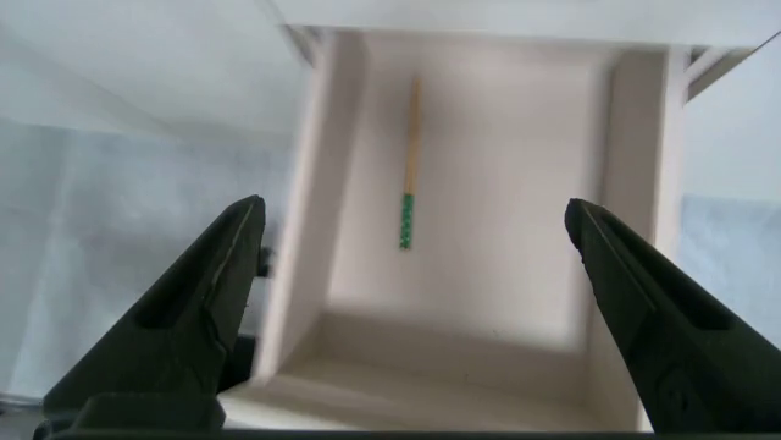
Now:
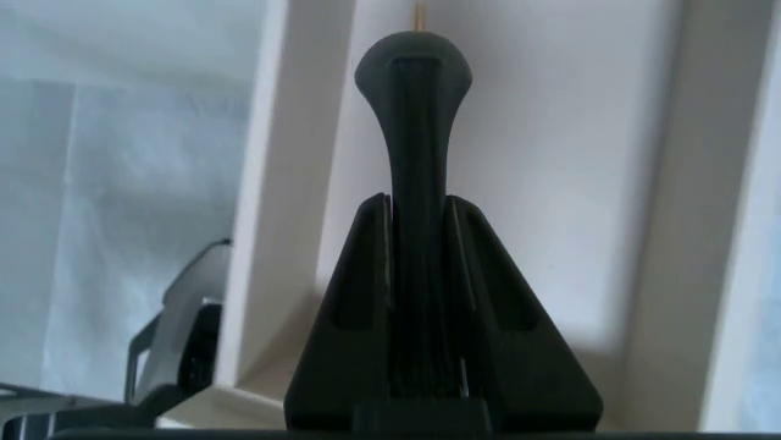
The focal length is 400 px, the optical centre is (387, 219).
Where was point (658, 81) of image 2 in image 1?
[599, 138]
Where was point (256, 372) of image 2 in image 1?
[289, 365]
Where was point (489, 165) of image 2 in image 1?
[474, 201]
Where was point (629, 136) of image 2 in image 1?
[580, 178]
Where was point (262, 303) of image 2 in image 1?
[293, 309]
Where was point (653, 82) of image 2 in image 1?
[595, 139]
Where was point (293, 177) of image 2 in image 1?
[319, 205]
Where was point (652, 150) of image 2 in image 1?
[598, 189]
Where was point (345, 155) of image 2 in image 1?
[355, 192]
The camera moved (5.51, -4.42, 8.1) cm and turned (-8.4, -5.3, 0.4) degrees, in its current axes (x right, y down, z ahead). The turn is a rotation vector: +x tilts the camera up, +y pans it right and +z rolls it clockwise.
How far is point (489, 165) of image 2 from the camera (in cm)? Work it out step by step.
Same point in image 1: (474, 201)
Lens distortion: small
Corrected for the turn = (474, 201) rotated by (8.4, 5.3, -0.4) degrees = (515, 139)
Shift in x = 515 - 489 = 26 px
Pixels from centre = 515 - 387 = 128 px
Depth = (focal length * move right - pixels from centre * move ahead) / shift = (400 * 5.51 - 128 * 8.1) / 26 = (2204 - 1036.8) / 26 = 1167.2 / 26 = 44.9 cm
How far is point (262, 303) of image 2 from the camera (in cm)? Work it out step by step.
Same point in image 1: (293, 309)
Lens distortion: small
Corrected for the turn = (293, 309) rotated by (8.4, 5.3, -0.4) degrees = (333, 248)
Shift in x = 333 - 262 = 71 px
Pixels from centre = 333 - 387 = -54 px
Depth = (focal length * move right - pixels from centre * move ahead) / shift = (400 * 5.51 - (-54) * 8.1) / 71 = (2204 - (-437.4)) / 71 = 2641.4 / 71 = 37.2 cm
